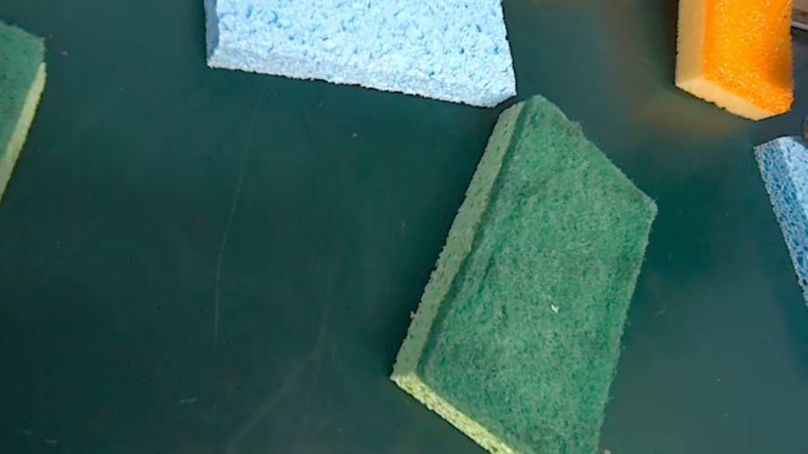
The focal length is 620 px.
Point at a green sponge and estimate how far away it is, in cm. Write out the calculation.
Location: (507, 356)
Edge pixels: (483, 446), (598, 150)
Size in the image = sqrt((598 - 483)^2 + (446 - 150)^2) = 318 px
Real size: about 10.9 cm
Distance = focal length * real size / size in the image = 620 * 10.9 / 318 = 21.3 cm
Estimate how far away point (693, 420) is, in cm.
25.4
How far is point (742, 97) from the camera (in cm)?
30.2
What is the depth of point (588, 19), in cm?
28.7
